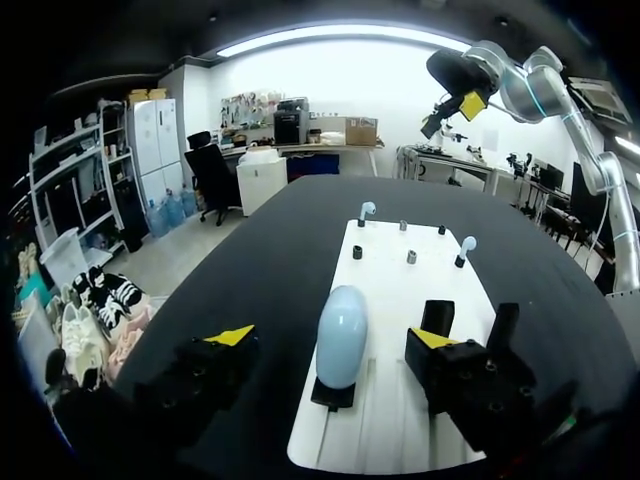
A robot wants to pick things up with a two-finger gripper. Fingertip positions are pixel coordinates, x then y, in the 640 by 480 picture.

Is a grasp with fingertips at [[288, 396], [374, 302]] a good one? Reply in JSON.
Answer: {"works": true}

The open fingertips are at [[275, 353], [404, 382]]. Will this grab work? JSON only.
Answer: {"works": true}

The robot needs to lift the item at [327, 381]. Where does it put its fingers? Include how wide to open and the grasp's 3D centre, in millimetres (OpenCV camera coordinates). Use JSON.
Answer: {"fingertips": [[302, 346], [383, 361]], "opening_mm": 45, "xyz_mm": [4, 55, 104]}

